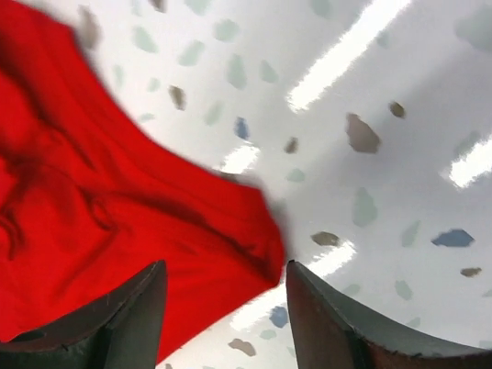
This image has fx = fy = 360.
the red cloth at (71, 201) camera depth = 10 inches.
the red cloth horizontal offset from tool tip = Left 4 inches.
